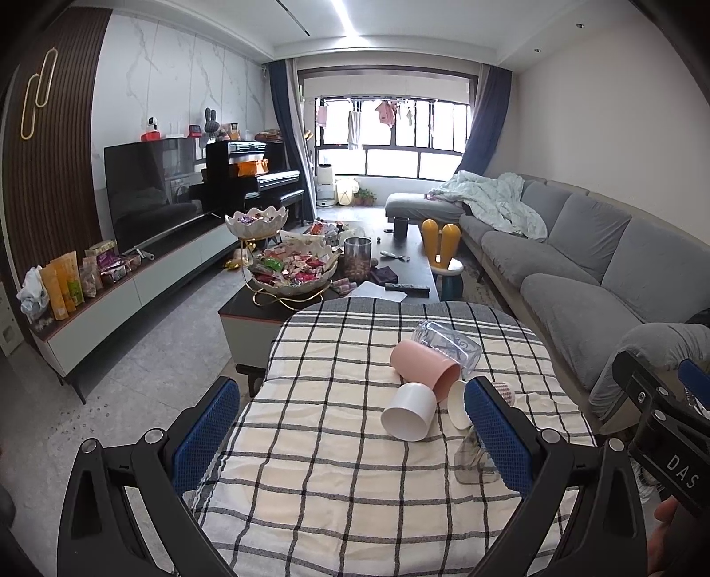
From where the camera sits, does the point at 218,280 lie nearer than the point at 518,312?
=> no
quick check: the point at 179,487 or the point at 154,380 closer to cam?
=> The point at 179,487, by the look of it.
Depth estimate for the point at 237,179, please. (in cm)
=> Approximately 213 centimetres.
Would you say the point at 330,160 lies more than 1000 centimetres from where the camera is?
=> no
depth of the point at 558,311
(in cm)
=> It's roughly 84 centimetres from the lens.
